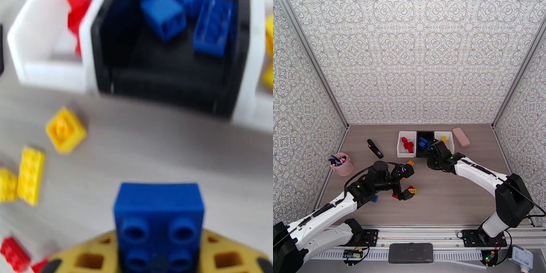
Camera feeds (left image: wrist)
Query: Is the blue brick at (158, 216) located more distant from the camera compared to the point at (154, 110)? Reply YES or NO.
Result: NO.
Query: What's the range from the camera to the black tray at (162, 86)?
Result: 0.166 m.
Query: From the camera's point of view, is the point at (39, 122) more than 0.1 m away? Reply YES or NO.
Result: YES.
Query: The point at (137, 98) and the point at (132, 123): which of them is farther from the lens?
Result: The point at (132, 123).
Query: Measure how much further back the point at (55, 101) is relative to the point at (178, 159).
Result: 0.049 m.
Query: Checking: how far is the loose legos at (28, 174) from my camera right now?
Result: 0.233 m.
